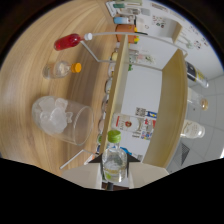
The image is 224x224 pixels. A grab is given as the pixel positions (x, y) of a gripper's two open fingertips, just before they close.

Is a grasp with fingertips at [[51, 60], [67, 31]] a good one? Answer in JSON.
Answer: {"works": false, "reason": "misses"}

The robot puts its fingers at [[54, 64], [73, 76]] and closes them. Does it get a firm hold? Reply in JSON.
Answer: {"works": true}

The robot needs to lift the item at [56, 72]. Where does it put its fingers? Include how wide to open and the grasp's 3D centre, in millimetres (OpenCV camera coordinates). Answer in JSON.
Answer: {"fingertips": [[60, 85], [70, 53]], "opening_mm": 69, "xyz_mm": [-88, -84, 131]}

